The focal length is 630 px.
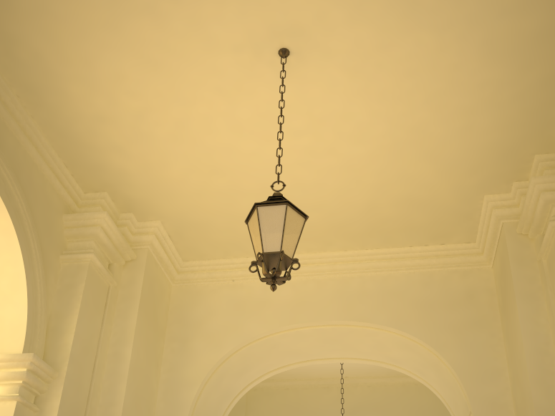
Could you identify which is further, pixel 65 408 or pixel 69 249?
pixel 69 249

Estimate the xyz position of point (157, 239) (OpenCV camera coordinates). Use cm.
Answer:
(-159, 42, 839)

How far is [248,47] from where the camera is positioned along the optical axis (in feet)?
19.9

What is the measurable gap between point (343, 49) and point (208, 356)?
434cm

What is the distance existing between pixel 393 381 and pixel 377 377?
34 cm

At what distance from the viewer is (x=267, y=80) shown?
637 cm

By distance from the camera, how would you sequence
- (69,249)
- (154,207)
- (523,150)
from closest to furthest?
(523,150) → (69,249) → (154,207)

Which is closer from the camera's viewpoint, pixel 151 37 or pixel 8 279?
pixel 151 37

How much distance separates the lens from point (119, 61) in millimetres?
6254

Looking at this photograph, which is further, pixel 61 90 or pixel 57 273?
pixel 57 273

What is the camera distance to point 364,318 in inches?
323

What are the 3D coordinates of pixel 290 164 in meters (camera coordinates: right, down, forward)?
(0.15, -0.48, 7.31)

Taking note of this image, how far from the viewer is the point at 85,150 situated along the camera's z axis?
7.24 m

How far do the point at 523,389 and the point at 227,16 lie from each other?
4.85 meters

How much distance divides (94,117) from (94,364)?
275 centimetres

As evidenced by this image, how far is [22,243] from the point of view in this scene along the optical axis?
255 inches

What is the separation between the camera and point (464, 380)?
7.45 metres

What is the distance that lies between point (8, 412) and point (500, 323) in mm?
5811

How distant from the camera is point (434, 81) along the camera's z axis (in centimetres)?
630

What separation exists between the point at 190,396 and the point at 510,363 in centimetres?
403

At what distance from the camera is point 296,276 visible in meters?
8.74

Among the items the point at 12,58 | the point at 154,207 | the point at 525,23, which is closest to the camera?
the point at 525,23

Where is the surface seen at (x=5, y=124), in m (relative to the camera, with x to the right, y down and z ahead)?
(-2.76, -0.82, 6.61)
